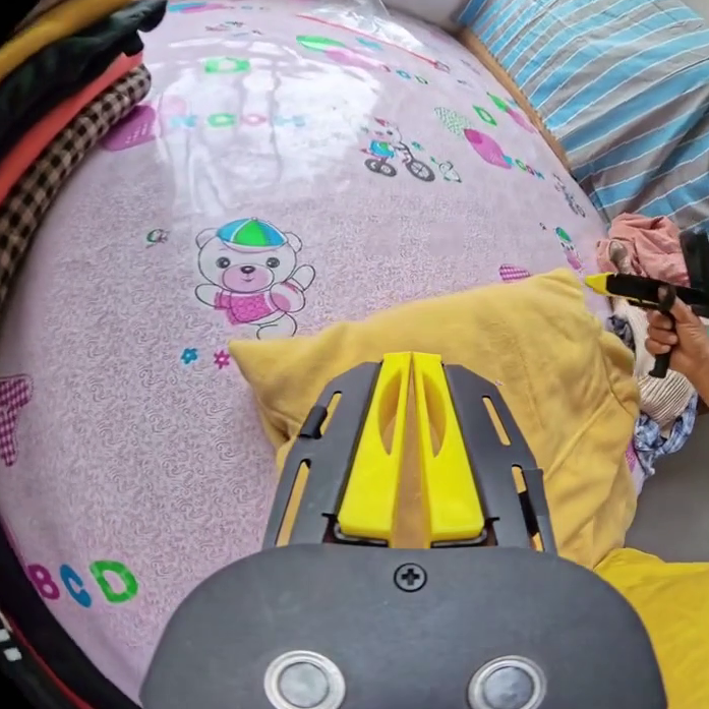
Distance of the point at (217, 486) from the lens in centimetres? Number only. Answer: 24.3
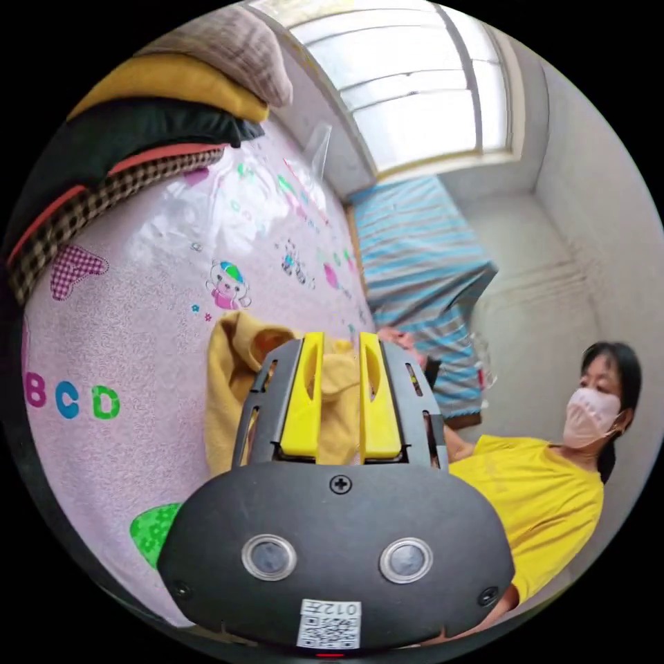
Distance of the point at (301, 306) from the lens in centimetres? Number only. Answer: 72.0
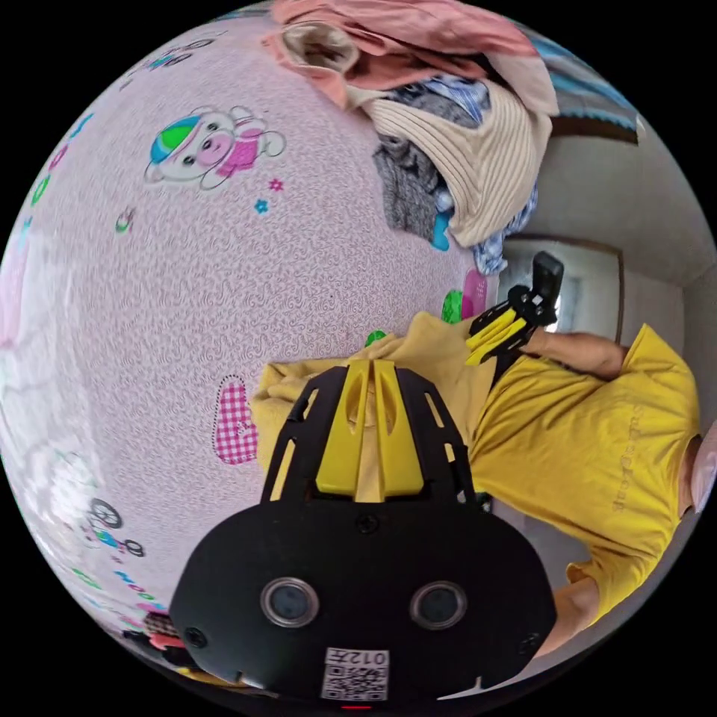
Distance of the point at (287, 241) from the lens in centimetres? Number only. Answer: 25.3
